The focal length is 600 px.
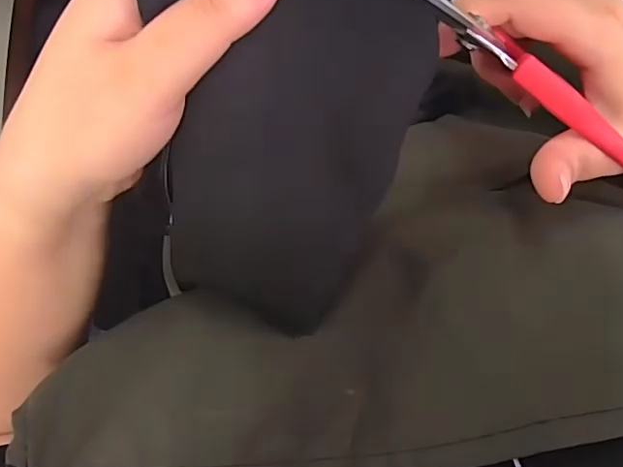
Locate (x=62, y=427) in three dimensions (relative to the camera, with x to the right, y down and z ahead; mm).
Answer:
(-97, 73, 208)

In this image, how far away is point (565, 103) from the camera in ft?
0.658

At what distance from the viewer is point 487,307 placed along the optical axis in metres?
0.207

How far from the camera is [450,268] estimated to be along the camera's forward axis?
0.736 feet

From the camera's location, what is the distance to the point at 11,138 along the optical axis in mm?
181

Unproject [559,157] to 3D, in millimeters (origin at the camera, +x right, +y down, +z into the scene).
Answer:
(87, -27, 197)

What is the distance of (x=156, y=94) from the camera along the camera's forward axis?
0.168 m

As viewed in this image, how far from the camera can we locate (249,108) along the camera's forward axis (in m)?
0.195

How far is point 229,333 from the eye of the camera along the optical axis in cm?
23.0

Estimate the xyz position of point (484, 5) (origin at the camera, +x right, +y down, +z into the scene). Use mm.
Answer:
(63, -86, 205)

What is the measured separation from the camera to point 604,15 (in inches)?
7.86

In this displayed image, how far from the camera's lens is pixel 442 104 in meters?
0.430
